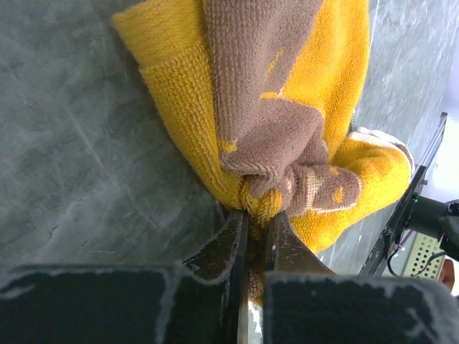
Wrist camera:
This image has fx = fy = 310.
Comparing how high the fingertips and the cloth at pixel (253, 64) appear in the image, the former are lower.
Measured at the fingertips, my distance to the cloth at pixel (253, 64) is 7.4 centimeters.
